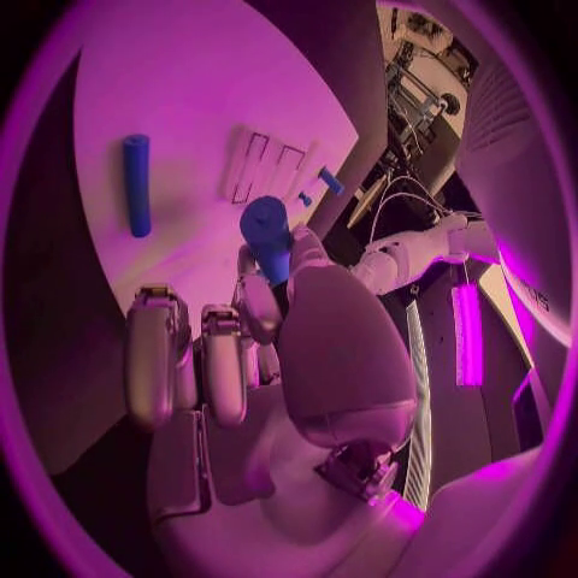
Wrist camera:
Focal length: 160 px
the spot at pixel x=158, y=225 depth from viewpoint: 10.0 cm
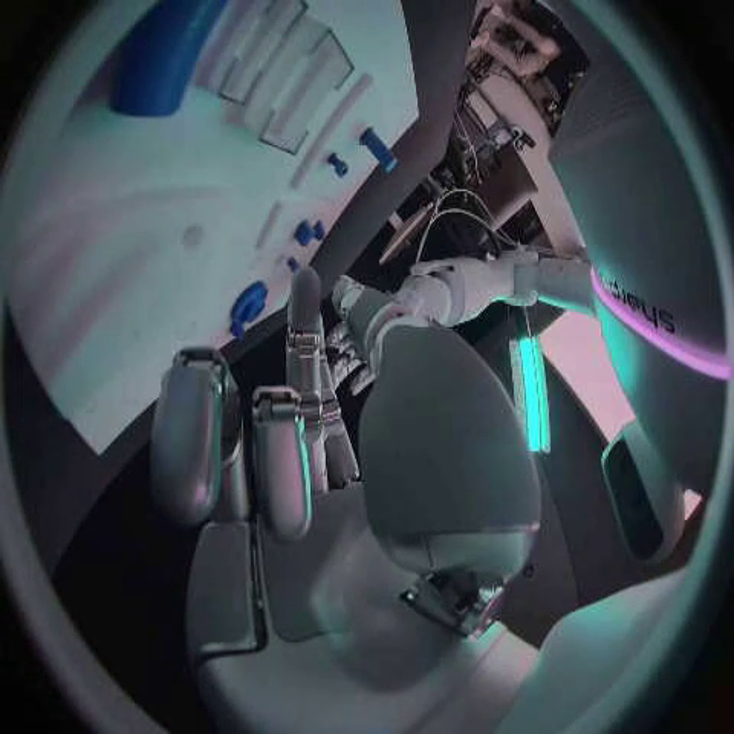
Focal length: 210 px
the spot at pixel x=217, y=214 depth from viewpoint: 11.7 cm
